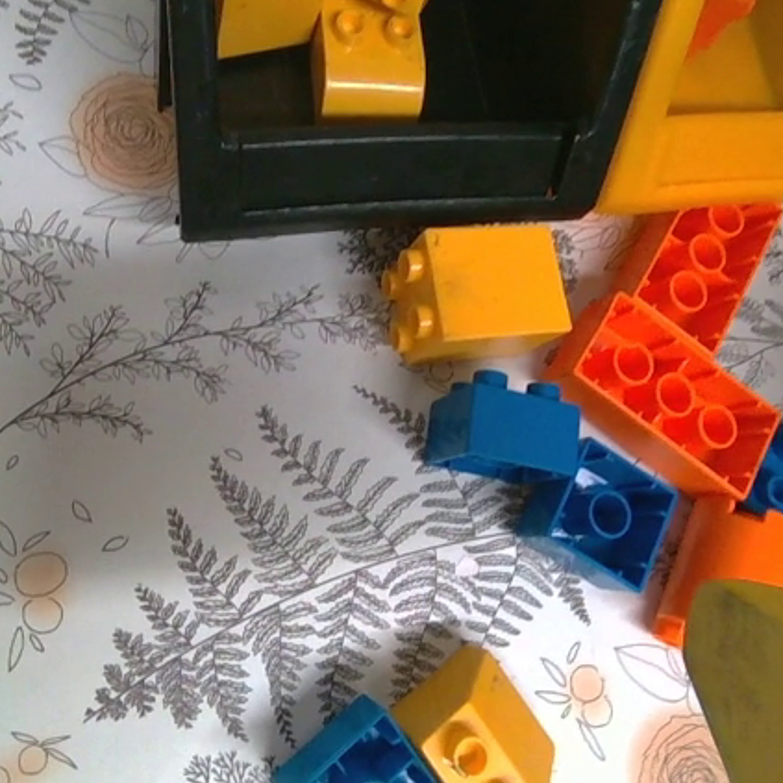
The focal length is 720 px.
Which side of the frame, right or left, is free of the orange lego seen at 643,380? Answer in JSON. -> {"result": "left"}
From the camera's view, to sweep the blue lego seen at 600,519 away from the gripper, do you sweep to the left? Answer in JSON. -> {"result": "no"}
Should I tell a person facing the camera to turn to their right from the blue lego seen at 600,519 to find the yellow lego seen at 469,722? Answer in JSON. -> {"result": "yes"}
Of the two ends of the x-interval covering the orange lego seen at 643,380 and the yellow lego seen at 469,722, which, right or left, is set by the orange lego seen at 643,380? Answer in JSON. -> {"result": "right"}
